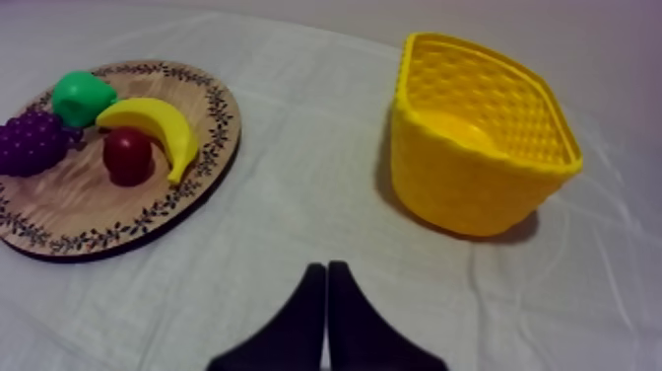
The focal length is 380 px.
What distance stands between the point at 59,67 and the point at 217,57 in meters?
0.255

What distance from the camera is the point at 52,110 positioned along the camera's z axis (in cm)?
36.5

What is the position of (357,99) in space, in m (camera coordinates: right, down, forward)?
(0.019, -0.112, 0.480)

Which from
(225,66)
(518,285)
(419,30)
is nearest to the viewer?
(518,285)

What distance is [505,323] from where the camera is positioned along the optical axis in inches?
11.10

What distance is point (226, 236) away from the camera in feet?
0.982

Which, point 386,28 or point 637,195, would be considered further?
point 386,28

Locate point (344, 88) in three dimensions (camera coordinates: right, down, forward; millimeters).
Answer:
(3, -130, 494)

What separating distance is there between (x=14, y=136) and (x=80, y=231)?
0.464 ft

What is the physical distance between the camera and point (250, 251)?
29.4 centimetres

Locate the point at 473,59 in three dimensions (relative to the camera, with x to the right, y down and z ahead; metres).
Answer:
(0.163, -0.158, 0.437)

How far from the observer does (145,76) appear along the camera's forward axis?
438 mm

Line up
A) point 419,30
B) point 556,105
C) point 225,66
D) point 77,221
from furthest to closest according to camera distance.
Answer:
point 419,30 > point 225,66 > point 556,105 > point 77,221

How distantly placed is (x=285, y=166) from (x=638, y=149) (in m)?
0.680

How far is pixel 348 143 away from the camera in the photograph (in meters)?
0.411

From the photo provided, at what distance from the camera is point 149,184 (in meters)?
0.318

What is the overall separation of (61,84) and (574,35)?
0.773 metres

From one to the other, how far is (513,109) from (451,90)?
0.083 metres

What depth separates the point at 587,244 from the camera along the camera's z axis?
1.201ft

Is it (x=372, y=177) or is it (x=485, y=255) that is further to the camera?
(x=372, y=177)

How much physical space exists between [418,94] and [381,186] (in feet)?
0.513

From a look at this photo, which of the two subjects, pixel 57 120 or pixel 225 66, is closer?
pixel 57 120

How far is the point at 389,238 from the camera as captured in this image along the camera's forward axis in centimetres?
32.8
